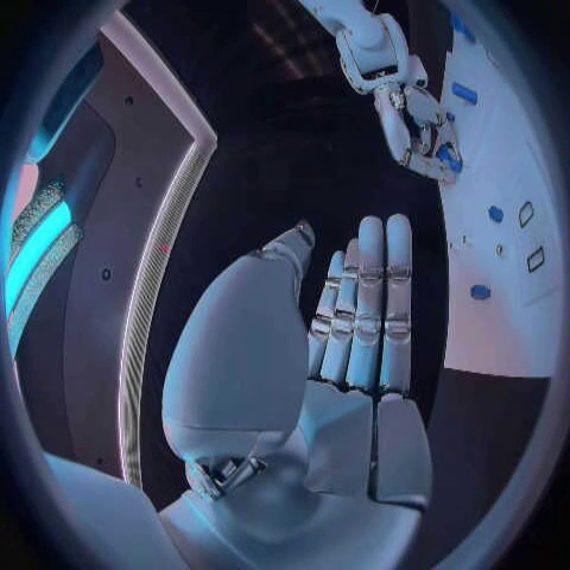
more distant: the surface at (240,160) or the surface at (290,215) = surface at (240,160)
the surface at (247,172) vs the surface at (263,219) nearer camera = surface at (263,219)
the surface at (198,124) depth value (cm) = 97
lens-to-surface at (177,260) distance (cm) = 94
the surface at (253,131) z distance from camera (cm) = 99
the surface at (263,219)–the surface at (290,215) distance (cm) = 14
